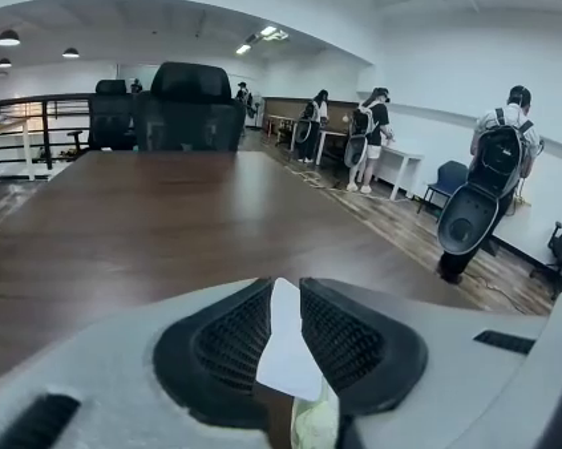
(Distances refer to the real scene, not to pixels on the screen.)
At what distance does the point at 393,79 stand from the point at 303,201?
3.59 meters

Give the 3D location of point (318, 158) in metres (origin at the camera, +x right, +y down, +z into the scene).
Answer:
(0.769, -1.338, 3.908)

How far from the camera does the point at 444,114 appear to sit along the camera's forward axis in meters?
2.09

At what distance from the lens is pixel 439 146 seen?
7.607 feet

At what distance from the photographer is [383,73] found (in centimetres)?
265.5

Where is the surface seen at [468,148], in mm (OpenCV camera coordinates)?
(2552, -903, 1959)

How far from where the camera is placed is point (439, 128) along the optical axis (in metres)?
2.23

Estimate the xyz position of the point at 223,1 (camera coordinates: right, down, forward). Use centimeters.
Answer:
(-70.7, -249.2, 137.9)

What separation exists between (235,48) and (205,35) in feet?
3.04

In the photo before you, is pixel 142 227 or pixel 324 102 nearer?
pixel 142 227

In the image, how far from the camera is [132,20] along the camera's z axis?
2.51 meters

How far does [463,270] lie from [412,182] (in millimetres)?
1876

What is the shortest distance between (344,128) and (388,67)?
151.4cm

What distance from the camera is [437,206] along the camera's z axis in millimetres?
2548

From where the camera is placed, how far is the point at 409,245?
1.84 m

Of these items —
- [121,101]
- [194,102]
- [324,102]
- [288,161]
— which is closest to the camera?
[194,102]

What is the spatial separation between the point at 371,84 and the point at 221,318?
13.465ft

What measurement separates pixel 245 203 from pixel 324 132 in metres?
3.67

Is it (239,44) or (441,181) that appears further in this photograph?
(239,44)

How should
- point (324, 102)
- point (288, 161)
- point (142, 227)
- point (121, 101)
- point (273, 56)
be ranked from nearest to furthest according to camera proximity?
point (142, 227), point (121, 101), point (324, 102), point (288, 161), point (273, 56)

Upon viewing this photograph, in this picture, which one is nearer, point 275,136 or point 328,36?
point 328,36

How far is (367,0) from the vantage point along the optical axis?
73.78 inches

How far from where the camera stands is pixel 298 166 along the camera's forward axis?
3.61m
